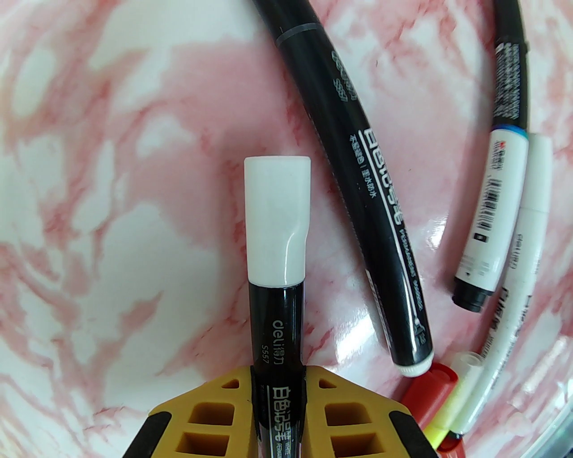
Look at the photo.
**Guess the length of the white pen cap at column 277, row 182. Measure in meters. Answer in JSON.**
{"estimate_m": 0.031}

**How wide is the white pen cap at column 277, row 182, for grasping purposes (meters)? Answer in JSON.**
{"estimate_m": 0.015}

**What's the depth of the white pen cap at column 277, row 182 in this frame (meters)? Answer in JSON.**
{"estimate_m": 0.070}

